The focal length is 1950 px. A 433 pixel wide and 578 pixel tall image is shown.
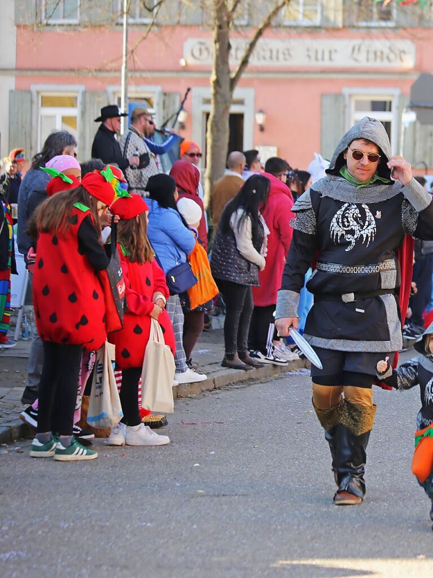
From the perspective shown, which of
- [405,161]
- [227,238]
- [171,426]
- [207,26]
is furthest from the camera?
[207,26]

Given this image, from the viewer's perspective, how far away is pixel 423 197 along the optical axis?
9.74 m

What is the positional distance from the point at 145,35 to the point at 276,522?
22.8m

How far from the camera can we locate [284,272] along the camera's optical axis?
418 inches

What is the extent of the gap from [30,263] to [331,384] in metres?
4.39

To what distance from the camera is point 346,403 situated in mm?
10178

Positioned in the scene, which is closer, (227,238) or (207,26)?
(227,238)

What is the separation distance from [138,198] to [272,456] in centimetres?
194

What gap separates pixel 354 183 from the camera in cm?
1014

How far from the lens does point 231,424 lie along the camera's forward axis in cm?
1468

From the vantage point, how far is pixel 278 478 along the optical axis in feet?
36.9

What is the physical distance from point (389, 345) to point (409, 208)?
72 cm

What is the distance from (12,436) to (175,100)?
113 feet

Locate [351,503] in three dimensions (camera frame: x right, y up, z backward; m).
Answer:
(0.69, -1.10, -10.01)

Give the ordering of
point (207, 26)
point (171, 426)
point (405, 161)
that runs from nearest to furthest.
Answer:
point (405, 161)
point (171, 426)
point (207, 26)

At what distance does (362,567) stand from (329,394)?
87.7 inches

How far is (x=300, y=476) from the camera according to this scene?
11388 mm

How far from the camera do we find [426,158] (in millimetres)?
46295

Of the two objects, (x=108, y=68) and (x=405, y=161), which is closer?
(x=405, y=161)

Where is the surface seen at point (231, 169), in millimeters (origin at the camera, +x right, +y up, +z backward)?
(188, 1482, -24138)

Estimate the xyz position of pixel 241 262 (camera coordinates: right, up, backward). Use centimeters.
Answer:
(24, 25, -1851)

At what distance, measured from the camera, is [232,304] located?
18.7 m

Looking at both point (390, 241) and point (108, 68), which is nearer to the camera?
point (390, 241)
